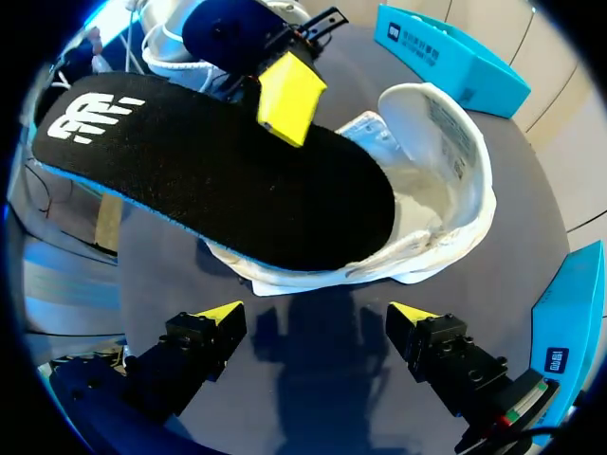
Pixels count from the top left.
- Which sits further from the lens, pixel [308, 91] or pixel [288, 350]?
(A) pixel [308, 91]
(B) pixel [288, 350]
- B
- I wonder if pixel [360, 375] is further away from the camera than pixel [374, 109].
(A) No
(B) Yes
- A
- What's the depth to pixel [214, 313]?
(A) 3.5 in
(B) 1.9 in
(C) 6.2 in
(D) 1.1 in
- A
